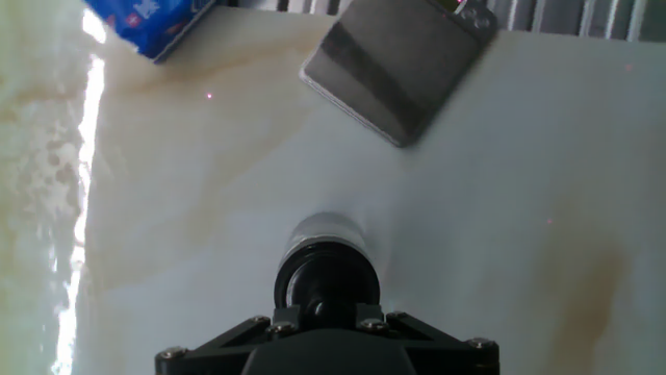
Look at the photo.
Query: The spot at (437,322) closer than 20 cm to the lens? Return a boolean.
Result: False
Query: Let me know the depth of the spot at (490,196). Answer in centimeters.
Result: Roughly 38.9 cm.
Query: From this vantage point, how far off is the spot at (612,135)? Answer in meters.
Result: Somewhere near 0.386 m.
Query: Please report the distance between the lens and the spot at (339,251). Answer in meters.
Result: Depth: 0.249 m.
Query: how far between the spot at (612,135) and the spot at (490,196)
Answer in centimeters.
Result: I get 11.0 cm.
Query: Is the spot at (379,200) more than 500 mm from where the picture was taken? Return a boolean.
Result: False
